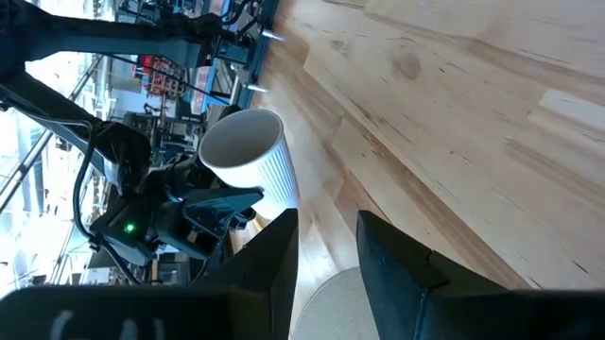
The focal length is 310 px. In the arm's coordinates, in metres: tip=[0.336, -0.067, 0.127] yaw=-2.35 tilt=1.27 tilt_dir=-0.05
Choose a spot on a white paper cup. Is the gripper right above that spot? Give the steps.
White paper cup: pixel (244, 152)
Spot straight below the gripper: (551, 254)
Error right in the image ≈ -0.195 m
Error up in the image ≈ 0.132 m
Image right, in the arm's axes = (cos(yaw), sin(yaw)) = (cos(-2.35), sin(-2.35)) = (-0.703, -0.711)
Image up, in the arm's axes = (-sin(yaw), cos(yaw)) = (0.711, -0.703)
Move = error right × image right + error up × image up = -0.195 × (-0.703, -0.711) + 0.132 × (0.711, -0.703) = (0.231, 0.046) m
Goal = tip + move = (0.336, -0.067) + (0.231, 0.046) = (0.567, -0.021) m
Distance to move = √(0.231² + 0.046²) = 0.236 m
Lined up (within 0.02 m)? 0.236 ≥ 0.02, so no
